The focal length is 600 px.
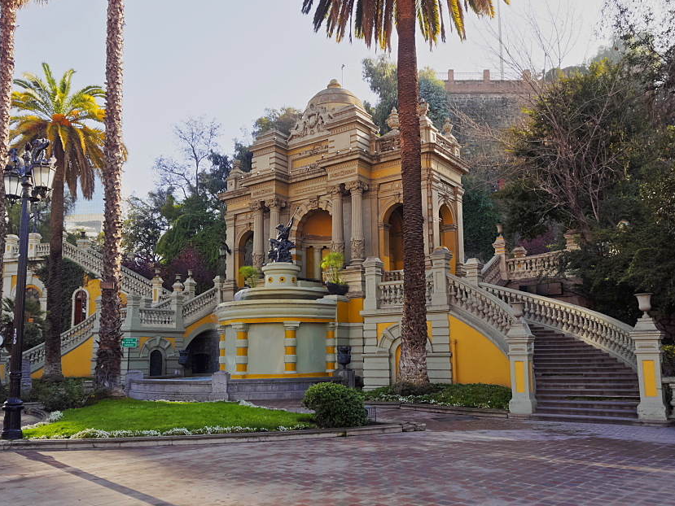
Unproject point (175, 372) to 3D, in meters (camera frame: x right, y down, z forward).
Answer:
(-7.65, 5.67, 28.18)

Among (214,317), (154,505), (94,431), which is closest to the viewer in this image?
(154,505)

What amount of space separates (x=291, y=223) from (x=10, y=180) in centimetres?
1790

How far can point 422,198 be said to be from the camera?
2692 centimetres

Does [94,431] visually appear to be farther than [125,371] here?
No

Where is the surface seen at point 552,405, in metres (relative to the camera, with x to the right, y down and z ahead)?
(5.39, 3.83, 15.18)

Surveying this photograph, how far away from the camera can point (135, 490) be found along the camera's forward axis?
6.94 m

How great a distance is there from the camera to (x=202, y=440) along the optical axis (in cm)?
1103

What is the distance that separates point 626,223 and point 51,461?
19336 mm

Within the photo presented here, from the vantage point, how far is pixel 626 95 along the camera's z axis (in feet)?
71.8

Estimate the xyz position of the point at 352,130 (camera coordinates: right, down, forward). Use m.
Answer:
(0.72, -5.74, 27.93)

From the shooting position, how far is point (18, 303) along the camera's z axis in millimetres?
11645

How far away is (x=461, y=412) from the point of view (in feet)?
52.7

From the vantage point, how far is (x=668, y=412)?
13.3 metres

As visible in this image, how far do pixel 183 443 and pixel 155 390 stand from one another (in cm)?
883

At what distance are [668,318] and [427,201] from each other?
425 inches

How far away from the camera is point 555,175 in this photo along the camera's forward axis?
24.1m

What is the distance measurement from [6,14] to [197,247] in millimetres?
20169

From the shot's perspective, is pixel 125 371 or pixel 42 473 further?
pixel 125 371

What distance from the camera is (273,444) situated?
1067cm

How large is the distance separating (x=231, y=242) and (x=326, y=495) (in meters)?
26.5

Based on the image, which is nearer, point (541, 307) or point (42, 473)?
point (42, 473)

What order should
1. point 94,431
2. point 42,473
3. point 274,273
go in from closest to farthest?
point 42,473 → point 94,431 → point 274,273
